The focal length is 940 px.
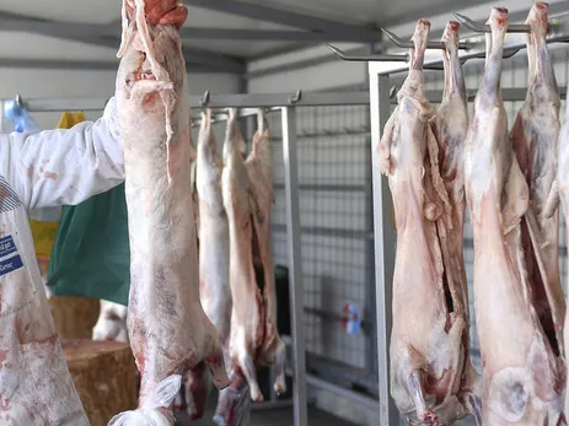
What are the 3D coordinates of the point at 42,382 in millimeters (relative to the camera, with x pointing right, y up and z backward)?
(-670, -470, -2552)

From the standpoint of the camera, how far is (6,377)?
2489mm

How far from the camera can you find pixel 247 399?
4.30m

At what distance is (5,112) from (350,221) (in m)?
5.24

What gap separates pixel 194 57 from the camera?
34.7ft

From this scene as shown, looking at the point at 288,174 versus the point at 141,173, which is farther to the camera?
the point at 288,174

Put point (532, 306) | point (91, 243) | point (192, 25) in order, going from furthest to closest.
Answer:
1. point (192, 25)
2. point (91, 243)
3. point (532, 306)

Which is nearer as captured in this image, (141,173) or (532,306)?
(532,306)

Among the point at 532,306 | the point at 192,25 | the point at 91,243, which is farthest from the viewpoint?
the point at 192,25

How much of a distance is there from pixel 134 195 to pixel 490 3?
515 cm

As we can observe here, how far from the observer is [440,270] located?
88.7 inches

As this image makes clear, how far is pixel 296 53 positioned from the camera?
386 inches

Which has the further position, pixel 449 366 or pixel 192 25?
pixel 192 25

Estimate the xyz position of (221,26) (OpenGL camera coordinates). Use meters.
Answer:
(-0.61, 1.80, -9.17)

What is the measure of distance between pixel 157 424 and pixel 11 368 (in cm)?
62

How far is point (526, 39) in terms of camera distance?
2006 millimetres

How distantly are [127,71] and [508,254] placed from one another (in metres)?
0.99

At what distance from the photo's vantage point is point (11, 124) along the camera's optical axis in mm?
3843

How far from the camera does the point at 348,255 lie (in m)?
8.79

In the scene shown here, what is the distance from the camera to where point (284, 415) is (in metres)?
8.37

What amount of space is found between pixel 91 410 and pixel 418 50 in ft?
7.32

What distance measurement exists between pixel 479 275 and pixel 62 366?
125cm

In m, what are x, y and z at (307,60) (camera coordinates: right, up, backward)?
(0.23, 1.52, -9.52)
